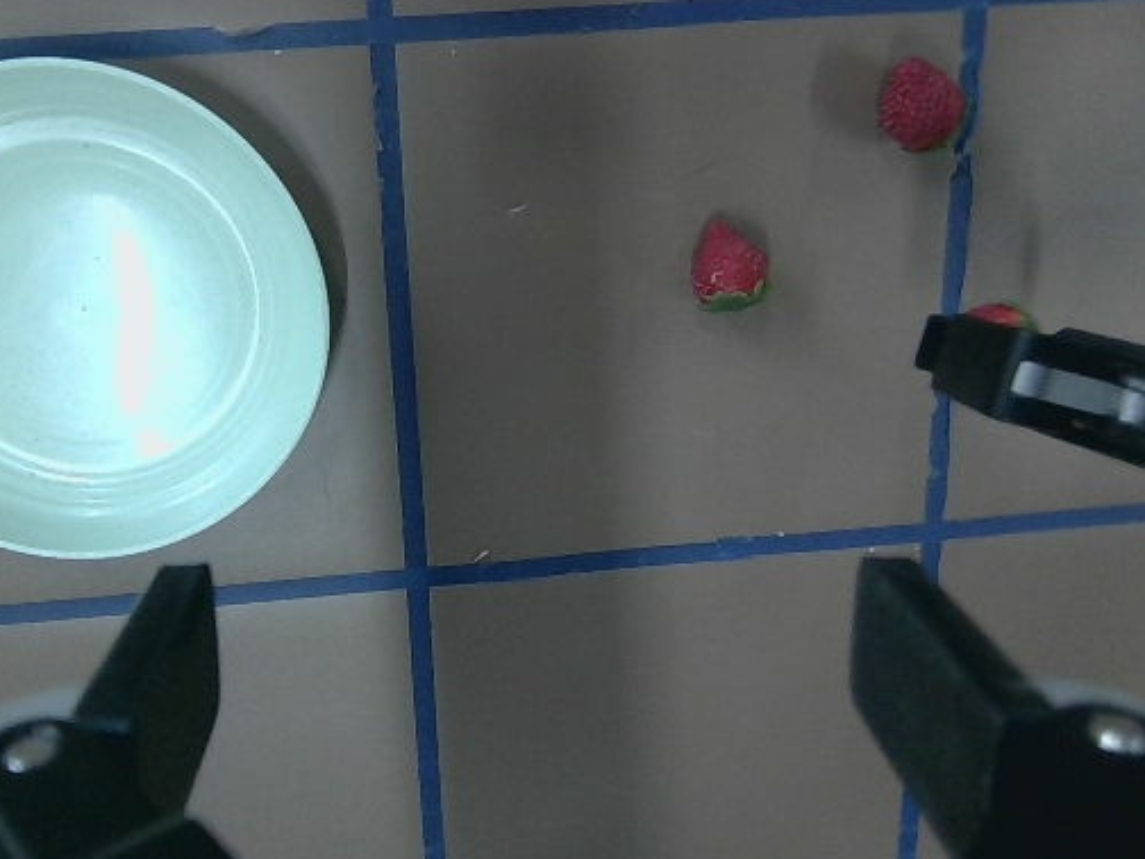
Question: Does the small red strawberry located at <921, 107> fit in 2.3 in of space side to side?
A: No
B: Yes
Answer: B

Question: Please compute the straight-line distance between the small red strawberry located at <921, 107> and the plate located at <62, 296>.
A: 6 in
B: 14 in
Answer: B

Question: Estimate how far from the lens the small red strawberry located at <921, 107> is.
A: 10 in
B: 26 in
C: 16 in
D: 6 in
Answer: C

